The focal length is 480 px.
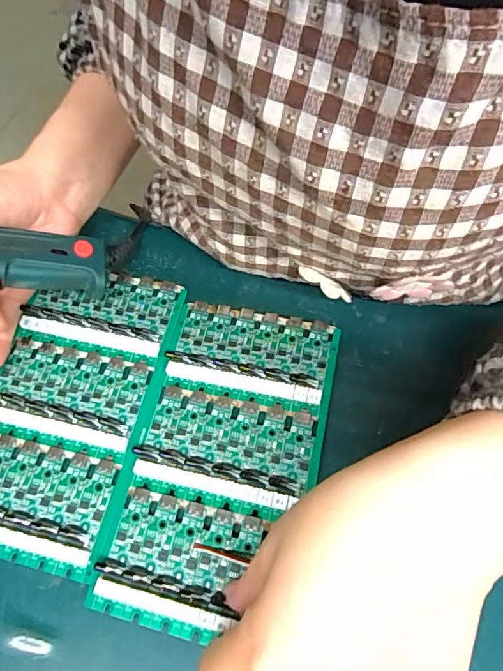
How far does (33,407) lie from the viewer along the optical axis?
289mm

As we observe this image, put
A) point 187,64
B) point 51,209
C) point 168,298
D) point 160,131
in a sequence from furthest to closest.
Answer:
point 168,298 > point 51,209 > point 160,131 > point 187,64

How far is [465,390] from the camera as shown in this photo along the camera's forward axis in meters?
0.240

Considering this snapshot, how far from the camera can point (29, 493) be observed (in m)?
0.269

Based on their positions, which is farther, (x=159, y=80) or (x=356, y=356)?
(x=356, y=356)

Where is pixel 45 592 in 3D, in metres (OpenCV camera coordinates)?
(-0.110, 0.137, 0.250)

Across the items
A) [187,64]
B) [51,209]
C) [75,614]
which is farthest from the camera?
[51,209]

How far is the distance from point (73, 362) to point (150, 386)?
0.054m

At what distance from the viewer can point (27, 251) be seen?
283 mm

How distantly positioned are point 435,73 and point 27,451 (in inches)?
10.78

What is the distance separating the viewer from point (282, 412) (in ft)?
0.948

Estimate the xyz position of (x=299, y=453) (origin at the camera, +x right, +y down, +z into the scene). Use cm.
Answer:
(2.7, 6.7, 27.6)

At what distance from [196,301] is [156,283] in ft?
0.107

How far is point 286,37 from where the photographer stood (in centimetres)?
16.8

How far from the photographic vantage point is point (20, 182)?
28.1 centimetres

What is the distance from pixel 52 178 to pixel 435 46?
0.236m

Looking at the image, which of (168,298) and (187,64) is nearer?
(187,64)

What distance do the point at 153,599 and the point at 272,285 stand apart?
202 mm

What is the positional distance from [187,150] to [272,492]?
18.0 cm

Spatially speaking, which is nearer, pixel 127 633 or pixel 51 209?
pixel 127 633

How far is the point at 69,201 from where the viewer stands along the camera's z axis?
1.014ft

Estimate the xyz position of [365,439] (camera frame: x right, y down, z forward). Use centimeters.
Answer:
(6.7, 6.2, 29.0)

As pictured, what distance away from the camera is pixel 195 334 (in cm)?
31.7
